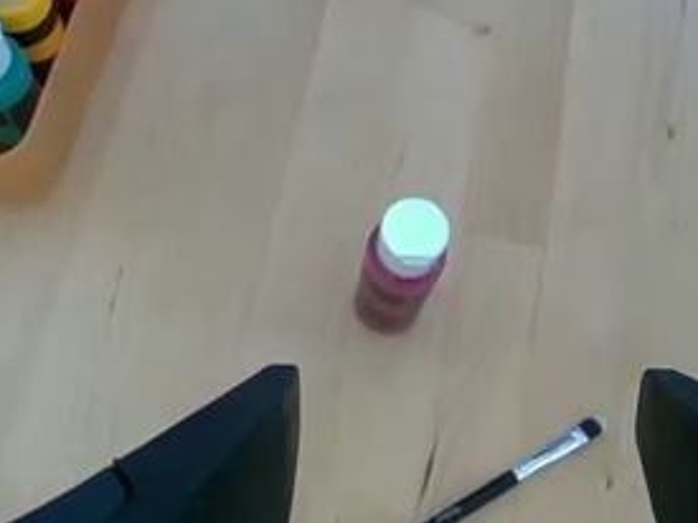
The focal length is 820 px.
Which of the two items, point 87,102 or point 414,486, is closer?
point 414,486

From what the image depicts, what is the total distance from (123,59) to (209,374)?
179 mm

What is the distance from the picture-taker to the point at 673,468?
3.64 inches

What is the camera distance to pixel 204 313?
0.404m

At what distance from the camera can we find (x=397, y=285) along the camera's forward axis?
1.121ft

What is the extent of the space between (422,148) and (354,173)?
4.1cm

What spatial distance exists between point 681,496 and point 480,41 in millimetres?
409

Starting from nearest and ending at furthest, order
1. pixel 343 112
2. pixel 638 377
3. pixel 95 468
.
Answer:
pixel 95 468 < pixel 638 377 < pixel 343 112

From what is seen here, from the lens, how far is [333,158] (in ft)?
1.434

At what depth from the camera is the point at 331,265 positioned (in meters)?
0.418

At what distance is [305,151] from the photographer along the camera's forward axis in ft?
1.434

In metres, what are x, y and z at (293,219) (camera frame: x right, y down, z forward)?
(-0.028, -0.022, 0.424)

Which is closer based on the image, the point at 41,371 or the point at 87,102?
the point at 41,371

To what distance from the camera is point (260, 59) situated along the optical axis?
453 millimetres

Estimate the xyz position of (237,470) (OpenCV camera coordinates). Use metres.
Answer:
(-0.010, 0.020, 0.078)

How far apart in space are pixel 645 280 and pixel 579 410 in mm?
81

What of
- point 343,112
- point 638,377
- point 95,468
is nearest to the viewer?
point 95,468

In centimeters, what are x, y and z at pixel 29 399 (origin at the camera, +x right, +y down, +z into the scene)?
(-14.6, 6.3, 38.5)

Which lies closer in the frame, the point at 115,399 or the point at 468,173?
the point at 115,399

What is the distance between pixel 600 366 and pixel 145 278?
23.1cm

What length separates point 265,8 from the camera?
1.526 ft

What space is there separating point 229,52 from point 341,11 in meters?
0.068

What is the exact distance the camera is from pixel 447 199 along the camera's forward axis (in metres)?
0.434
